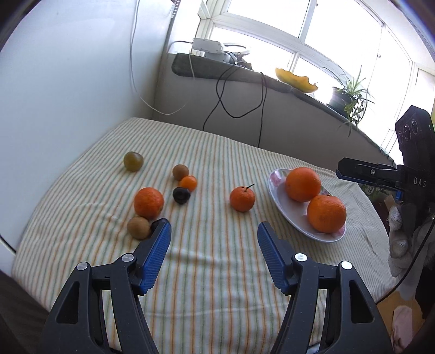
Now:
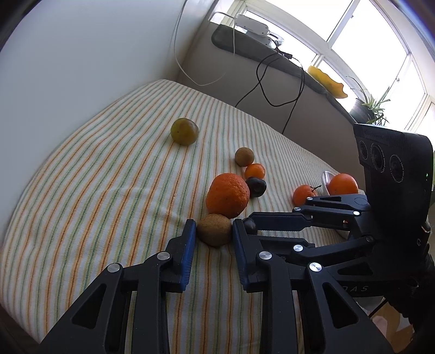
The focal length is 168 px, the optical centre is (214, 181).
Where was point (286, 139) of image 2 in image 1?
[247, 147]
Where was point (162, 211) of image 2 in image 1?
[107, 216]
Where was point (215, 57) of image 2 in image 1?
[178, 85]
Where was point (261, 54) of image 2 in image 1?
[218, 71]
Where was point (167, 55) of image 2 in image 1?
[131, 96]
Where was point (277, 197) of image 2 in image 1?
[211, 201]
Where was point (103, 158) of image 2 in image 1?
[80, 187]
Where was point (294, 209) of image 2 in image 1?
moved
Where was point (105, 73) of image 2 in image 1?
[77, 129]
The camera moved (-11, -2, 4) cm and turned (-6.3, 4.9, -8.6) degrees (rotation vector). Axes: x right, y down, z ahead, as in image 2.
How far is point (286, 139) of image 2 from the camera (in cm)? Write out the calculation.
Match in image 1: (247, 147)
Lens distortion: too large to triangulate
Depth ≈ 37.0 cm
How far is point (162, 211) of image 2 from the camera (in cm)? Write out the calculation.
Match in image 1: (107, 216)
Lens distortion: too large to triangulate
Depth ≈ 12.4 cm
